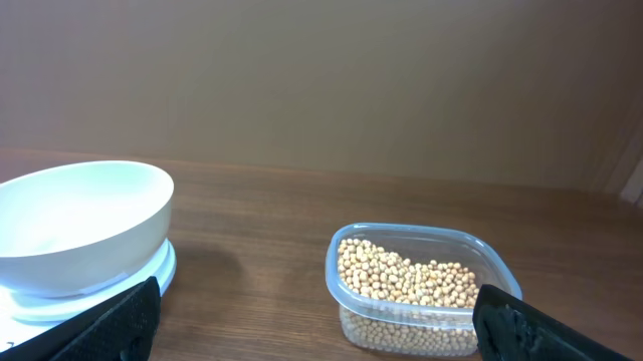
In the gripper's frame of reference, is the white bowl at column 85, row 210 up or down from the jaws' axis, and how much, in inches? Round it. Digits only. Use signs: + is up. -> -4
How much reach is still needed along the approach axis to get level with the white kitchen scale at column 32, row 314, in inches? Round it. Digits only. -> 5
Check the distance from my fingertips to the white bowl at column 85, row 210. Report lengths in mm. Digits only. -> 373
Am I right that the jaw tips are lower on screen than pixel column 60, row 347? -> no
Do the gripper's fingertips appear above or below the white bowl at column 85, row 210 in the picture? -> below
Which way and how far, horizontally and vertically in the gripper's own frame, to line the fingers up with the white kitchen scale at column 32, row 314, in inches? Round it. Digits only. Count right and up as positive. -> [-9, -5]
